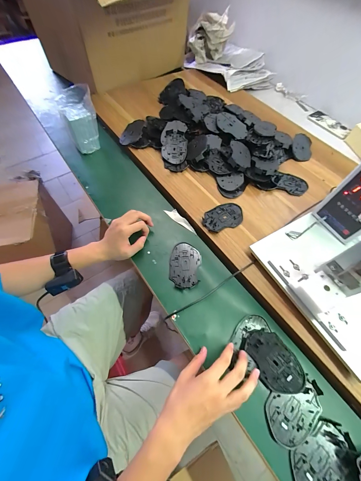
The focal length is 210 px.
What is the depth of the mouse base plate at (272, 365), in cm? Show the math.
Endpoints: (253, 330), (294, 393)
Real span: about 14.4 cm
Span in the image = sqrt((294 - 253)^2 + (393 - 330)^2) = 75 px
Distance = focal length * real span / span in the image = 210 * 14.4 / 75 = 40.3 cm
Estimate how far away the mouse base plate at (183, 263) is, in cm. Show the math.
Endpoints: (183, 242), (183, 289)
Real span: about 11.3 cm
Span in the image = 289 - 242 = 47 px
Distance = focal length * real span / span in the image = 210 * 11.3 / 47 = 50.5 cm
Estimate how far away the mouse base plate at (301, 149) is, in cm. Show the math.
Endpoints: (301, 133), (301, 162)
Real span: about 9.6 cm
Span in the image = 162 - 133 = 29 px
Distance = focal length * real span / span in the image = 210 * 9.6 / 29 = 69.5 cm
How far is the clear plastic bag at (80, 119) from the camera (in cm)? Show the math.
Endpoints: (71, 85), (89, 154)
Real span: about 20.8 cm
Span in the image = sqrt((89 - 71)^2 + (154 - 85)^2) = 71 px
Distance = focal length * real span / span in the image = 210 * 20.8 / 71 = 61.5 cm
